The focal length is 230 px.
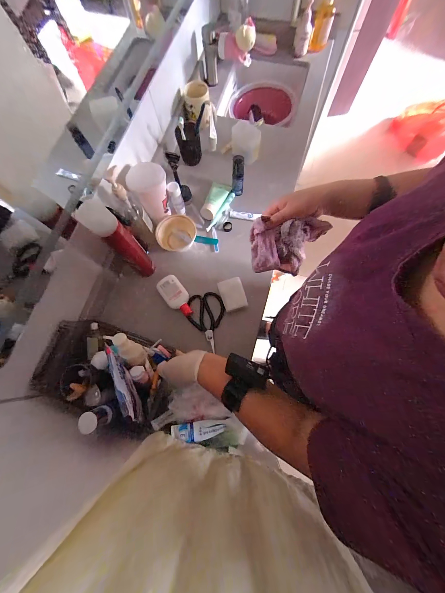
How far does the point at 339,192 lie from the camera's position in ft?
1.39

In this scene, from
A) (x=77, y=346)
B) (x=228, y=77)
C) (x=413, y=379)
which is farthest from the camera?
(x=228, y=77)

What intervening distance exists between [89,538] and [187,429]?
28.0 cm

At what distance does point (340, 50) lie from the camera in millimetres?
938

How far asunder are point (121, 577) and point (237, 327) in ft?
1.55

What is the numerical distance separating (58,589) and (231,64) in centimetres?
128.6

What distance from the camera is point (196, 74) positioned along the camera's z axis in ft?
2.62

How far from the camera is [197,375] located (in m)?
0.41

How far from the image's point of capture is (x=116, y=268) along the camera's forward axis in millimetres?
602

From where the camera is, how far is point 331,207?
43.5cm

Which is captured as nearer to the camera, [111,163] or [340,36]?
[111,163]

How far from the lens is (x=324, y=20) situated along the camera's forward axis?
85.7 centimetres

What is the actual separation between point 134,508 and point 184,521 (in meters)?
0.06

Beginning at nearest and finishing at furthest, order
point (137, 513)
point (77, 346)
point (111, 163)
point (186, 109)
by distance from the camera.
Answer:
point (137, 513)
point (77, 346)
point (111, 163)
point (186, 109)

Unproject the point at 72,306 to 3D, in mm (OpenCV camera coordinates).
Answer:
(-366, 25, 553)

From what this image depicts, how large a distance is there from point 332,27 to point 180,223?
3.286ft

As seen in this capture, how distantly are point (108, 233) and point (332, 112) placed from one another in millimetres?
2115

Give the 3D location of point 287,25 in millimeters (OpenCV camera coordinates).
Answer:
(261, -1094, 914)

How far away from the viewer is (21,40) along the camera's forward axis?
140.8 cm

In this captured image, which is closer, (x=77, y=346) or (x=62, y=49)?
(x=77, y=346)

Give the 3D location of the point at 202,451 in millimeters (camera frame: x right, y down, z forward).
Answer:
(-38, 291, 424)

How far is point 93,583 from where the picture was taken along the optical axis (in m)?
0.17
